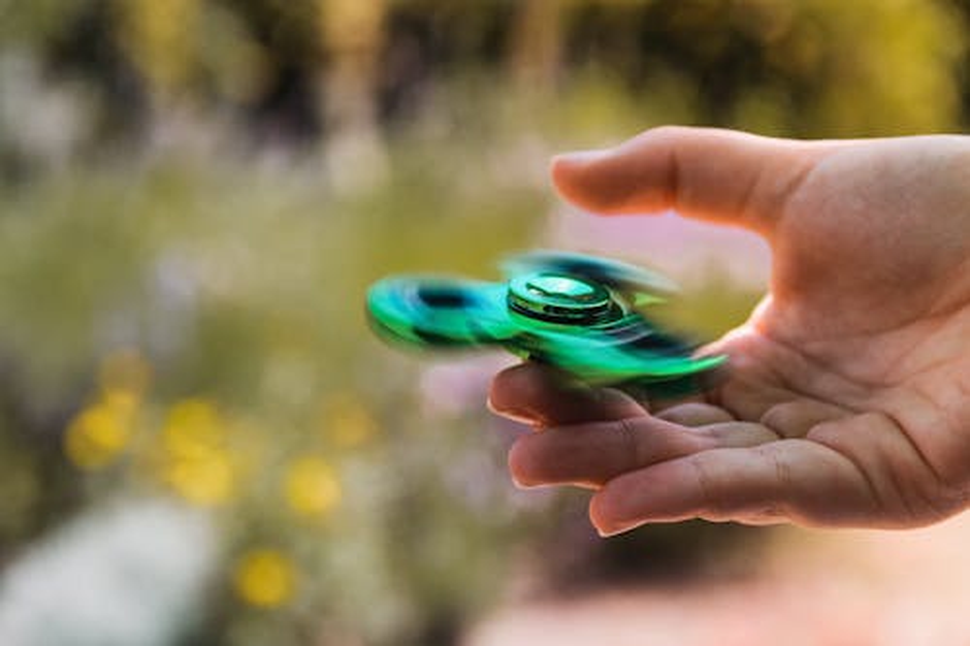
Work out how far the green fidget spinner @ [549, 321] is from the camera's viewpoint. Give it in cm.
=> Approx. 37.1cm.
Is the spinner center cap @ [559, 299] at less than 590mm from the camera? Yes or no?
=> Yes.
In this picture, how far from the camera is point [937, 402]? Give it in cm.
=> Approx. 39.9cm.
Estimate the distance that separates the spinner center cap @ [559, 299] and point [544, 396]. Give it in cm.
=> Approx. 2.1cm.
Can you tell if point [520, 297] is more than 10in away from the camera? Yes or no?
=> Yes.
